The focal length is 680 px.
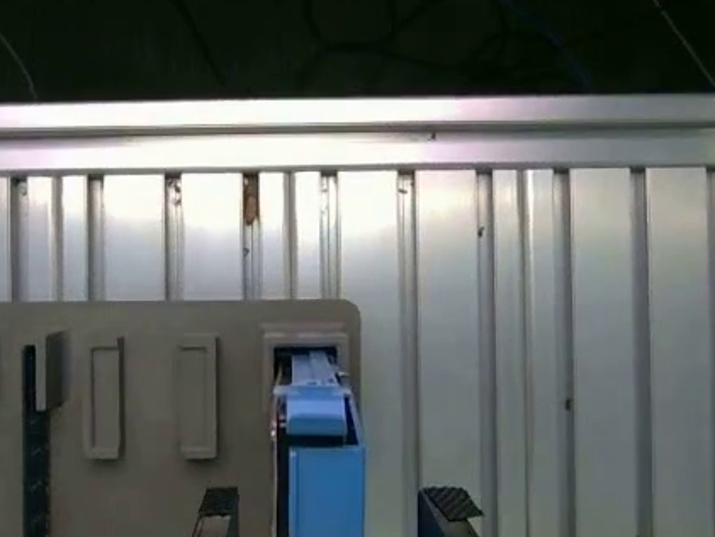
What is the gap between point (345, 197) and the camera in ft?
1.127

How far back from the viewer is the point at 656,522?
0.357m

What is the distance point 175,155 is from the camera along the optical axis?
336 millimetres

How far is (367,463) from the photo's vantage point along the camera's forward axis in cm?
34.4

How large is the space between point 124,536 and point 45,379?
0.293ft

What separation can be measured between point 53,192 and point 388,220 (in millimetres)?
171

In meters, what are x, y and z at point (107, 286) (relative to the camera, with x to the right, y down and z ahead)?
(-0.126, 0.009, 0.331)

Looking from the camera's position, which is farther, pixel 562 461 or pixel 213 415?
pixel 562 461

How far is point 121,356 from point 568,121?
25.3cm

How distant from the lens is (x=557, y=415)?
1.168ft

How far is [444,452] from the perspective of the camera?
1.141 feet

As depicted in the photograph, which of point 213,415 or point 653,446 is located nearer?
point 213,415

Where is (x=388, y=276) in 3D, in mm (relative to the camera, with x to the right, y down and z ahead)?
(15, 4, 346)

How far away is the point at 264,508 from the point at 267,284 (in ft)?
0.362

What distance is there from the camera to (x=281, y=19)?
1159 millimetres

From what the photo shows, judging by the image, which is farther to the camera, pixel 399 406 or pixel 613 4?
pixel 613 4

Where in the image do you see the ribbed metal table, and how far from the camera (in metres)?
(632, 354), 0.358 metres

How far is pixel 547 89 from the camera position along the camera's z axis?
47.25 inches
